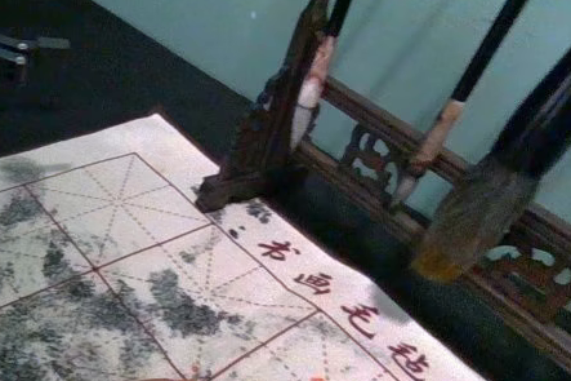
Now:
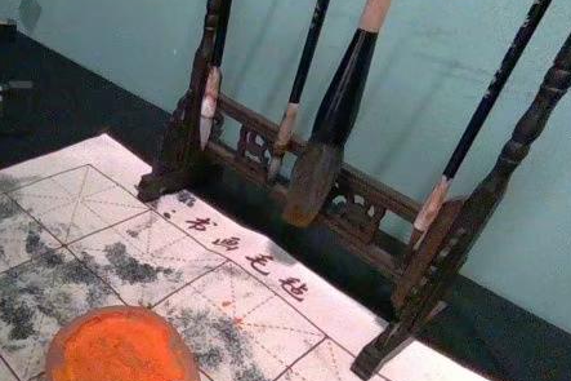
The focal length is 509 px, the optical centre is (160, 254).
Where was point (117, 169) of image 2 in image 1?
[171, 164]
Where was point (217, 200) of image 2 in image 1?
[297, 217]
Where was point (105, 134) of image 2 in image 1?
[157, 115]
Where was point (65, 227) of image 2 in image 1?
[98, 242]
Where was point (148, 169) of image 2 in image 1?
[214, 169]
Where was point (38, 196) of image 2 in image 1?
[65, 193]
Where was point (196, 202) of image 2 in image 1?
[272, 217]
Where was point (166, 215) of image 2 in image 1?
[233, 233]
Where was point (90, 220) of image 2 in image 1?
[132, 233]
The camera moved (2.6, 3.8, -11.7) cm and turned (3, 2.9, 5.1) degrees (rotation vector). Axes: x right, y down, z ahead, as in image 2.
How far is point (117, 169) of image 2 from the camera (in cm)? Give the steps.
Match in image 1: (171, 164)
Lens distortion: small
With the camera's turn undone = (171, 164) rotated by (-3, -2.9, -5.1) degrees = (138, 192)
Parallax in y = 192 - 169 = 23 px
Pixels from centre = 192 - 254 = -62 px
Depth = (focal length × move down - pixels from centre × move ahead) / parallax = (509 × 3.8 - (-62) × (-11.7)) / 23 = (1934.2 - 725.4) / 23 = 1208.8 / 23 = 52.6 cm
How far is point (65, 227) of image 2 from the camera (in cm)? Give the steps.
Match in image 1: (98, 242)
Lens distortion: small
With the camera's turn undone = (98, 242) rotated by (-3, -2.9, -5.1) degrees = (72, 275)
Parallax in y = 275 - 227 = 48 px
Pixels from centre = 275 - 254 = 21 px
Depth = (focal length × move down - pixels from centre × move ahead) / parallax = (509 × 3.8 - 21 × (-11.7)) / 48 = (1934.2 - (-245.7)) / 48 = 2179.9 / 48 = 45.4 cm
